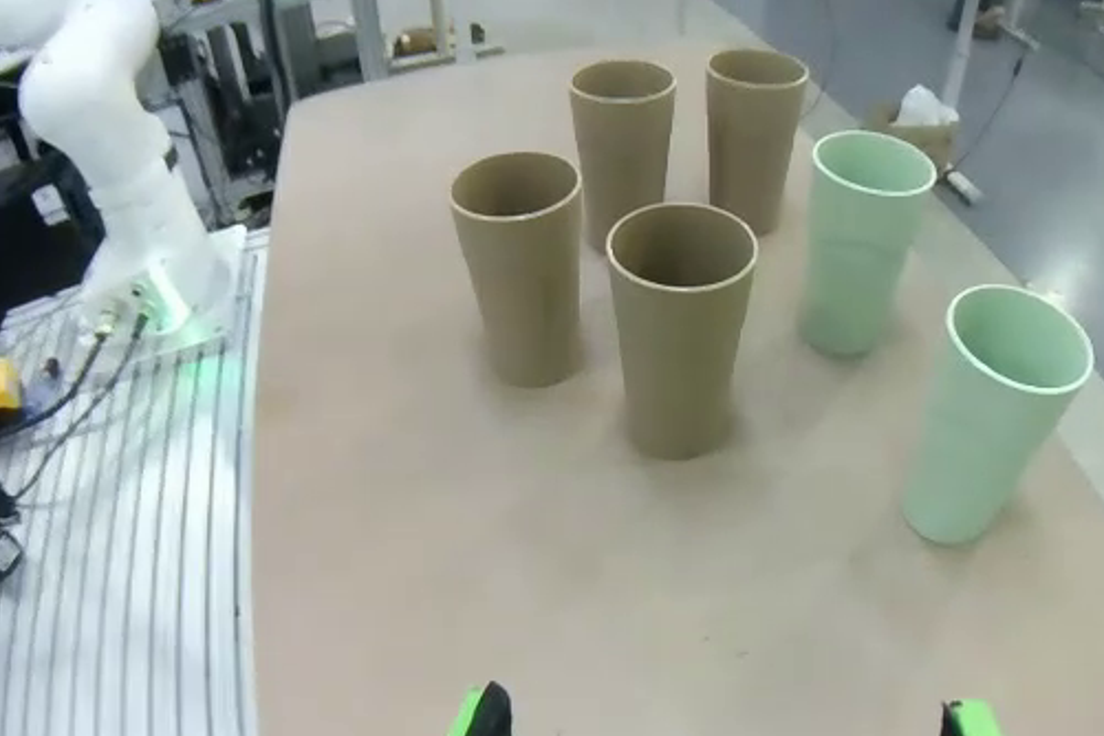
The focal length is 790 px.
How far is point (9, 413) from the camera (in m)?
0.722
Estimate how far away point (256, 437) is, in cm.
55.5
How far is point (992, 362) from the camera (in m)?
0.460
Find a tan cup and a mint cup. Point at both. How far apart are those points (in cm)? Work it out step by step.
Tan cup: pixel (525, 333), depth ≈ 54.4 cm
Mint cup: pixel (981, 395), depth ≈ 39.5 cm
Difference across the image ≈ 27.2 cm
Depth difference = 54.4 − 39.5 = 14.9 cm
Distance = √(difference across the image² + depth difference²) = √(27.2² + 14.9²) = 31.0 cm
